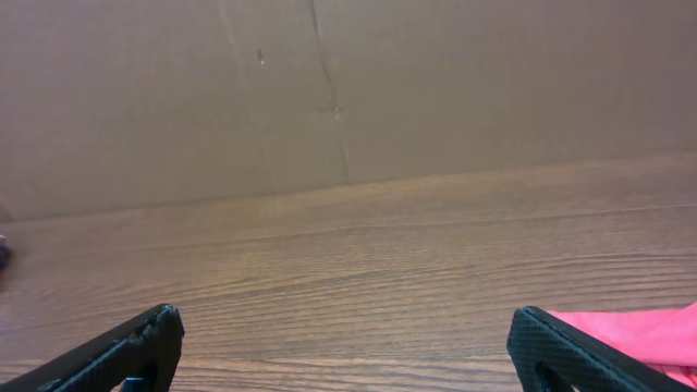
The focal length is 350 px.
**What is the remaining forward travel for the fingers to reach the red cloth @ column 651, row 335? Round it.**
5 in

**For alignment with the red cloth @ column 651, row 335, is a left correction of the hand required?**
no

